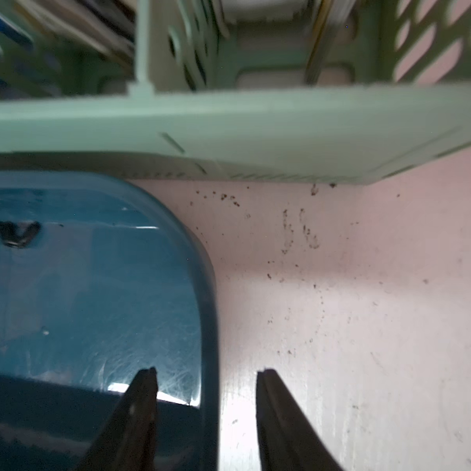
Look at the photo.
lens-to-glossy teal plastic tub at 0,342 distance - 175 mm
the glossy teal plastic tub at 0,342 left-right offset from the jaws - Left by 141 mm
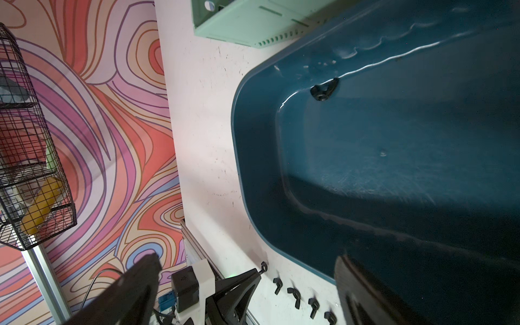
lens-to-glossy teal plastic tub at 380,174 distance - 156 mm
the glossy teal plastic tub at 380,174 left-right offset from the jaws - Right by 110 mm
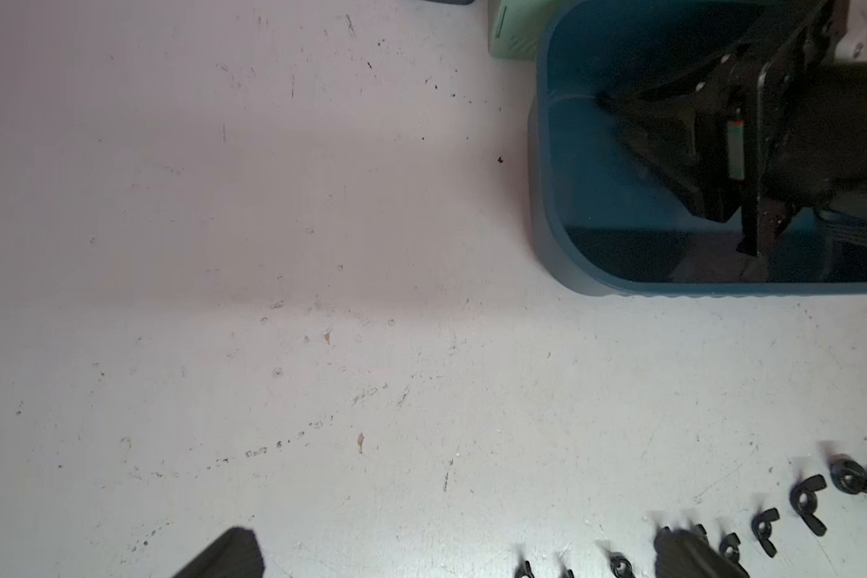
lens-to-dark teal storage box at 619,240 distance - 281 mm
the dark teal storage box left-right offset from the jaws - Right by 109 mm
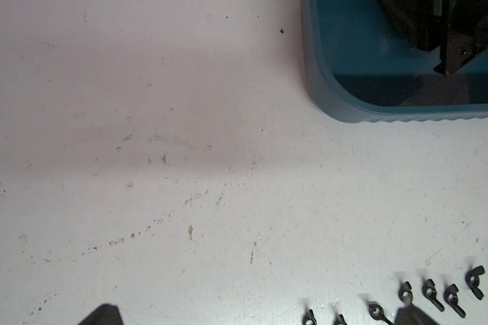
lens-to-dark teal storage box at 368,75 distance - 275 mm
the dark teal storage box left-right offset from the jaws - Right by 107 mm
